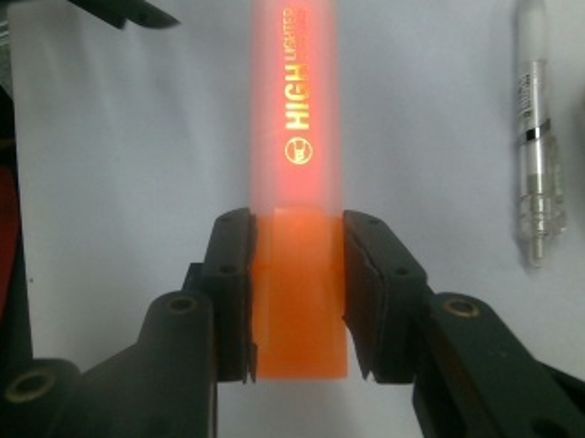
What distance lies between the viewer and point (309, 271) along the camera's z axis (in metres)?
0.083

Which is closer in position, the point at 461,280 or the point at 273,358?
the point at 273,358

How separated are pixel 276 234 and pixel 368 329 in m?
0.026

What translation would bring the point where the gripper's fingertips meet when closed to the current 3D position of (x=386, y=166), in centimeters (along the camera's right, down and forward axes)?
(4.3, -3.0, 7.4)

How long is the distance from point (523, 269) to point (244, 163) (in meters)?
0.128

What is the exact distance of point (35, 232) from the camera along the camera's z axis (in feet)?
0.596

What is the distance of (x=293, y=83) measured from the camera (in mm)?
89

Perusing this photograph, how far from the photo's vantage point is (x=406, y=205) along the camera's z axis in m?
0.180

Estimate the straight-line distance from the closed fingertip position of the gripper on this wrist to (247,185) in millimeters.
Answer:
79

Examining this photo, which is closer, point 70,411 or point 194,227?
point 70,411

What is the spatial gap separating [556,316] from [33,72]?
0.927 ft

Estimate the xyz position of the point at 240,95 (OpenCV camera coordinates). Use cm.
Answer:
(-2.7, -6.3, 20.2)

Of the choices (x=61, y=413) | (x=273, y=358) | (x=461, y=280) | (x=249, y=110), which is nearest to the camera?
(x=61, y=413)

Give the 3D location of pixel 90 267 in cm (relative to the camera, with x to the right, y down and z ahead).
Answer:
(-9.3, 2.2, 17.6)

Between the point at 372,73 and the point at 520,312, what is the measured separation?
5.01 inches

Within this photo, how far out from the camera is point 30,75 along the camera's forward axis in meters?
0.213

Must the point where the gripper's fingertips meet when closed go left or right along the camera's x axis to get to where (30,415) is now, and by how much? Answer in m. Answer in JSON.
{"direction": "left", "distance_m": 0.032}

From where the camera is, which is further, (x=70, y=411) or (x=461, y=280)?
(x=461, y=280)

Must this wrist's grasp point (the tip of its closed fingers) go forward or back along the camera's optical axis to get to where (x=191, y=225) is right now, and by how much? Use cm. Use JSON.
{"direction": "forward", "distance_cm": 6.8}

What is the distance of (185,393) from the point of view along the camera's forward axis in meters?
0.049

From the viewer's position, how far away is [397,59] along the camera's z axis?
0.205 metres

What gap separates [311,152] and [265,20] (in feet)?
0.113

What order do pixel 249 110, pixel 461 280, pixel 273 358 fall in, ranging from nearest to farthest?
pixel 273 358 < pixel 461 280 < pixel 249 110

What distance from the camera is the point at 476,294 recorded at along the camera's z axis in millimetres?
167

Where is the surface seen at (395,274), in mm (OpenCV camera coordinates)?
(18, 10, 73)

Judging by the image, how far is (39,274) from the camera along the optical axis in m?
0.175

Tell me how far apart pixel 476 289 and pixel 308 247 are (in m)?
0.112
